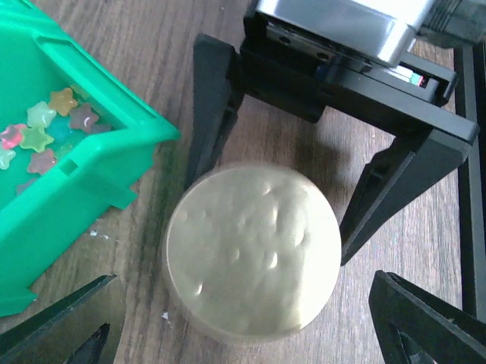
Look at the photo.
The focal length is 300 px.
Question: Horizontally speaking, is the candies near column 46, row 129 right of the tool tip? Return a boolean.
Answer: False

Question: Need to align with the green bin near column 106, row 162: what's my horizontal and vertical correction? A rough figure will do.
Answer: 8 centimetres to the left, then 1 centimetre up

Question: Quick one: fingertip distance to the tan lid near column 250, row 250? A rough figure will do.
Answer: 4 centimetres

